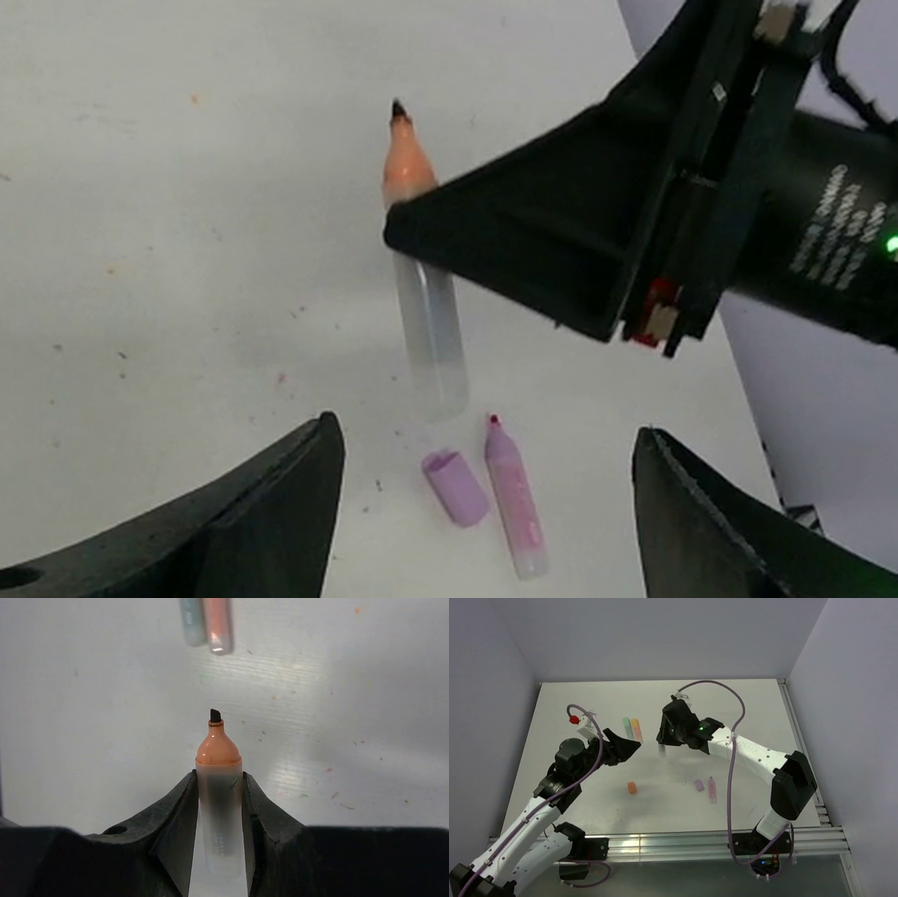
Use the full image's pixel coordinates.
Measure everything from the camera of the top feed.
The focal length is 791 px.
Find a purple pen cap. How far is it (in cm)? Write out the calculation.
Location: (458, 488)
Endpoints: (435, 453), (477, 522)
Apparent span = √((477 - 435)² + (522 - 453)²) = 81 px
Real span ≈ 4.6 cm
Distance from the camera = focal length × real span / apparent span = 791 × 4.6 / 81 = 44.9 cm
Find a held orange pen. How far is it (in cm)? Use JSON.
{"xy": [416, 273], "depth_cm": 25.4}
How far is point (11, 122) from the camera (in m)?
0.334
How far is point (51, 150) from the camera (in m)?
0.343
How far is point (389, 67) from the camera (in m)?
0.518
